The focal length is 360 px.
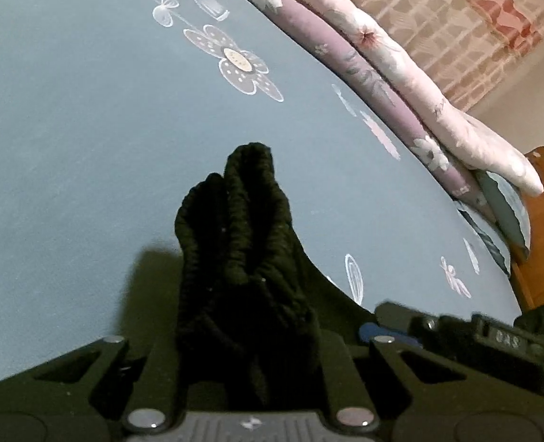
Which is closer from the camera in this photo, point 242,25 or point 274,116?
point 274,116

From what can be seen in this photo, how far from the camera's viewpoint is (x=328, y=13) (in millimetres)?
908

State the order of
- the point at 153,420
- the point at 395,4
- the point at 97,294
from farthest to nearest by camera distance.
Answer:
the point at 395,4, the point at 97,294, the point at 153,420

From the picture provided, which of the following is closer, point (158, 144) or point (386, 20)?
point (158, 144)

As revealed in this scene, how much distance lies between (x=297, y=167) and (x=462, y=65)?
2412 mm

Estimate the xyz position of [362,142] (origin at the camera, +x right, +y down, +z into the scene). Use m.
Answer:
(0.175, -0.150, 0.660)

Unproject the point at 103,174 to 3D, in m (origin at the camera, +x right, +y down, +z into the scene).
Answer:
(-0.108, -0.031, 0.209)

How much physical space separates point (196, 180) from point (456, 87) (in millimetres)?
2577

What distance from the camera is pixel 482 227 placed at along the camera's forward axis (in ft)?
3.778

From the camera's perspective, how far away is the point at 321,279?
26.8cm

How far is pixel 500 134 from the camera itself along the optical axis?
201.0cm

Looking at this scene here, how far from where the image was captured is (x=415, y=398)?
6.3 cm

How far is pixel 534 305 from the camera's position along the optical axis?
3.465ft

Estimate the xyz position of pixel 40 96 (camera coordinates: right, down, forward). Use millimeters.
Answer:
(-163, -90, 202)

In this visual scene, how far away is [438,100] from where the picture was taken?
1009mm

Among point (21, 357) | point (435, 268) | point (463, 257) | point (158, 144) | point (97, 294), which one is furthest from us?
point (463, 257)

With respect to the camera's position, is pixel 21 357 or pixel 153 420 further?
pixel 21 357

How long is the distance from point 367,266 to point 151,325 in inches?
10.45

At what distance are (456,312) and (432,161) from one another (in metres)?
0.708

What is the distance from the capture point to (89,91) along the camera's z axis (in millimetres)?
240

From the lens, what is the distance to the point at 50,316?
0.459ft

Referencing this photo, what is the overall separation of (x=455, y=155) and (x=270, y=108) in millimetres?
908

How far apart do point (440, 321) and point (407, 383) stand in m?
0.157
